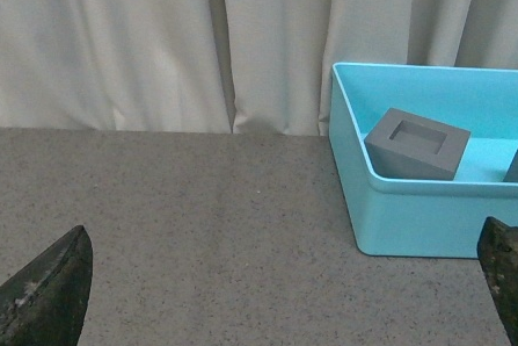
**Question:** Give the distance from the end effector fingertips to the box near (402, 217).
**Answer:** 34.7 cm

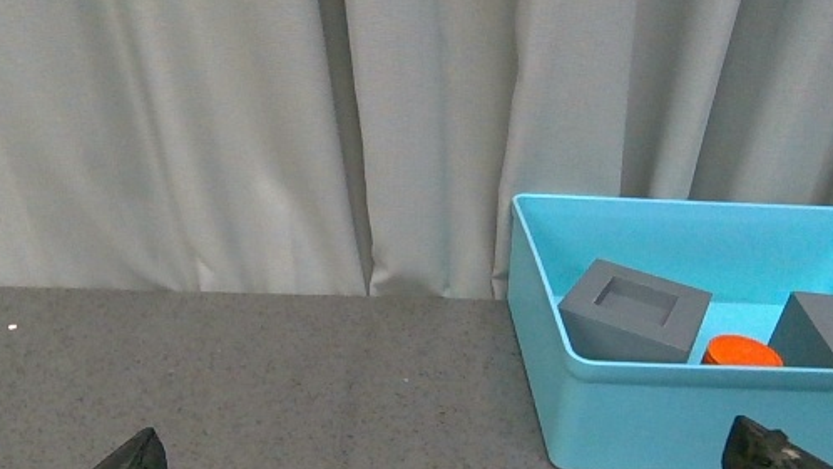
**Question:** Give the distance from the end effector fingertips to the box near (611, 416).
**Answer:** 34.6 cm

